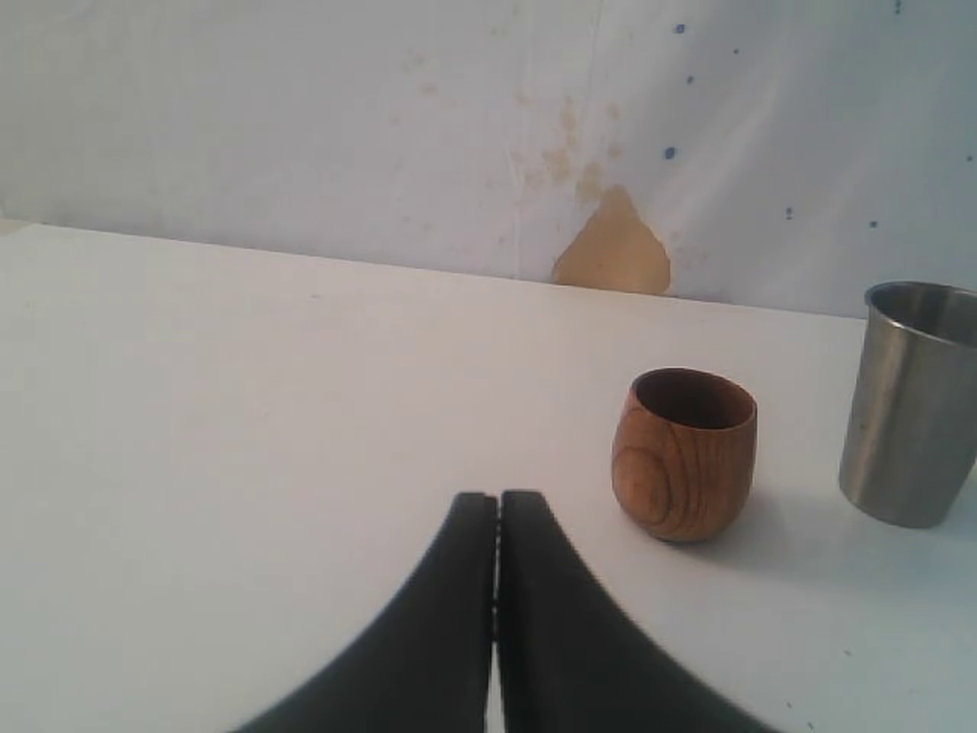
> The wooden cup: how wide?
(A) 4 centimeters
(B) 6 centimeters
(B) 6 centimeters
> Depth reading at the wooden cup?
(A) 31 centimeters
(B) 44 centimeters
(A) 31 centimeters
